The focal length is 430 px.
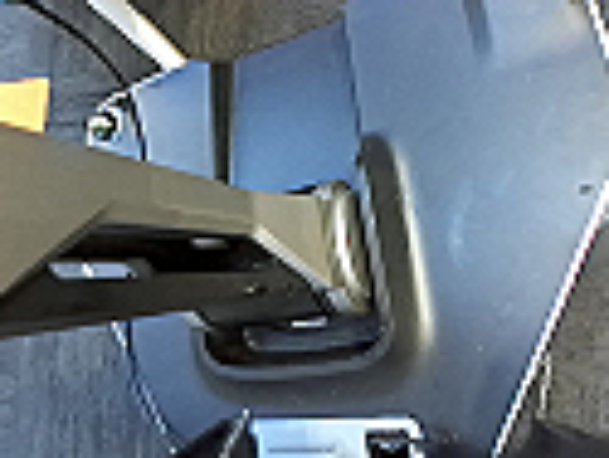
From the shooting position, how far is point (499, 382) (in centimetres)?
35.4

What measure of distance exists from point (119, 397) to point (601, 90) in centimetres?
99.6

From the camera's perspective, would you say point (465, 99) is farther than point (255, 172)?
No

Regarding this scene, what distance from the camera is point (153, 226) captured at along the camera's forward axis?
8.35 inches

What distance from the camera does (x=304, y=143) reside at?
0.51 m

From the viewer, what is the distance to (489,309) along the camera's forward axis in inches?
14.40

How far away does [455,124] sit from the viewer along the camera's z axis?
409 mm

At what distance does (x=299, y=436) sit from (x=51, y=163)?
1.162 feet

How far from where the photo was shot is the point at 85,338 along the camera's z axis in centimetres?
98.5

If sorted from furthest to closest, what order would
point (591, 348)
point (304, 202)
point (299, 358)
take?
1. point (591, 348)
2. point (299, 358)
3. point (304, 202)

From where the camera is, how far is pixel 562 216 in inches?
13.95

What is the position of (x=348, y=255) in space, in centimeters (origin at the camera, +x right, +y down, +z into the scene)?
(3.7, 2.3, 35.7)

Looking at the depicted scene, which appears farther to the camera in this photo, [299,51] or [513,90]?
[299,51]

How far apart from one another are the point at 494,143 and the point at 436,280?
13.7cm

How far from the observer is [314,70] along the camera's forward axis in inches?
21.35

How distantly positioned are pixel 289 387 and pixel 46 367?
34.34 inches

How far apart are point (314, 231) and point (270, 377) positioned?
6.83 inches

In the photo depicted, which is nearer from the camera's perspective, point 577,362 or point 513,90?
point 513,90

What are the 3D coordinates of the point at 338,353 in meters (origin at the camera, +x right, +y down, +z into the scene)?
(0.035, 0.126, 0.428)

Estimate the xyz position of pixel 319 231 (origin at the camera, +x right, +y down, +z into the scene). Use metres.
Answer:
(0.012, 0.002, 0.340)

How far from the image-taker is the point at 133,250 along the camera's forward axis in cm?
28.6

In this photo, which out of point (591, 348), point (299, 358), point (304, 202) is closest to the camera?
point (304, 202)

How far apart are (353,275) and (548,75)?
25.5cm
